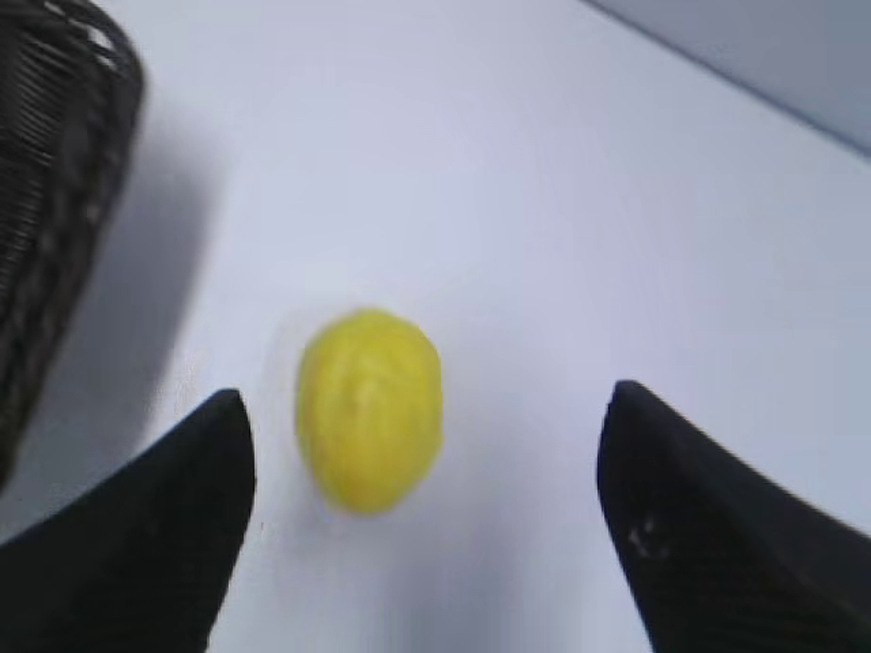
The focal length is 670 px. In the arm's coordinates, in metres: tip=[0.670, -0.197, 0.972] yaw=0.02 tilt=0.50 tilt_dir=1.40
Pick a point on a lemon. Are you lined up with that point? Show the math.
Lemon: at (369, 406)
Where the gripper would land: (390, 393)
Offset right in the picture ≈ -0.008 m
Offset up in the picture ≈ -0.004 m
Picture right, in the arm's axes = (cos(yaw), sin(yaw)) = (cos(0.02), sin(0.02)) = (1.000, 0.020)
Picture up, in the arm's axes = (-sin(yaw), cos(yaw)) = (-0.020, 1.000)
Move = offset right × picture right + offset up × picture up = -0.008 × (1.000, 0.020) + (-0.004) × (-0.020, 1.000) = (-0.008, -0.004) m
Target = tip + move = (0.670, -0.197) + (-0.008, -0.004) = (0.662, -0.201) m
Distance to move = √((-0.008)² + (-0.004)²) = 0.009 m
Lined up (within 0.02 m)? 0.009 < 0.02, so yes
